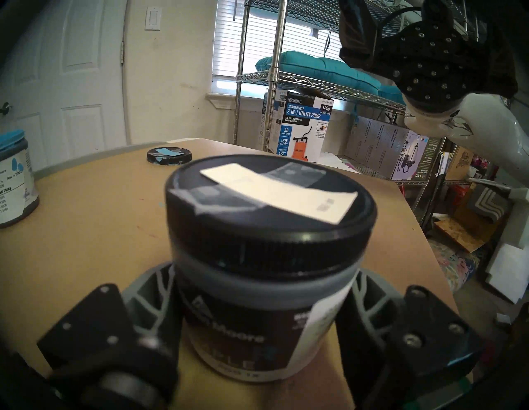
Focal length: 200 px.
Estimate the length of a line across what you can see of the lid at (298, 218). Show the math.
True size ≈ 6.0 cm
Edge pixels: (167, 211), (374, 223)
Size in pixels = √((374 − 167)² + (223 − 211)²) = 207 px
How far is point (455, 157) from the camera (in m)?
1.25
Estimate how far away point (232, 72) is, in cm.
101.7
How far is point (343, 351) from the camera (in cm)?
7.4
